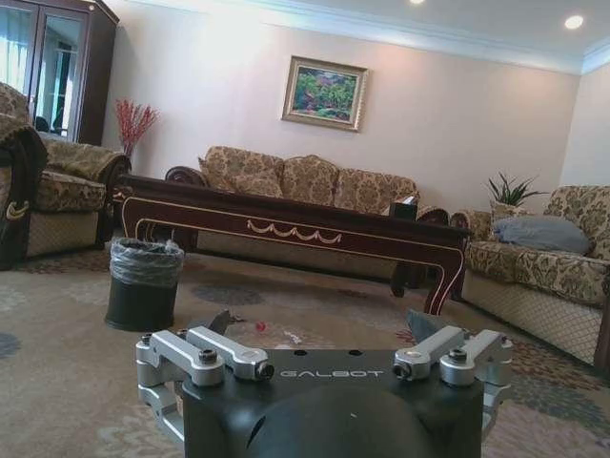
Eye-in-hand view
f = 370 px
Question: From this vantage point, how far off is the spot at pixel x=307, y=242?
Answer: roughly 1.80 m

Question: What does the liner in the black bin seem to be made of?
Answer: It seems to be made of thin, see-through plastic.

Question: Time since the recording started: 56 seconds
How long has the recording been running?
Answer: 56 seconds

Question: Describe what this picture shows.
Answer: A robot gripper faces a living room with patterned sofas, a long dark wooden table, a lined black bin and a framed painting on the wall.

